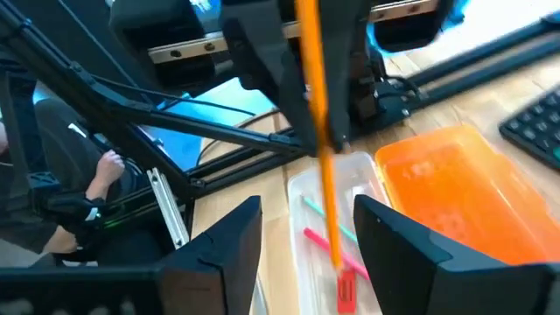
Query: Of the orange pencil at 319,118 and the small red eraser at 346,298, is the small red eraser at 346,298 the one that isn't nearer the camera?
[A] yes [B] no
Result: [A] yes
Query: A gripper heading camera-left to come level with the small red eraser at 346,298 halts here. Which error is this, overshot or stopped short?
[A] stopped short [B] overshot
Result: [B] overshot
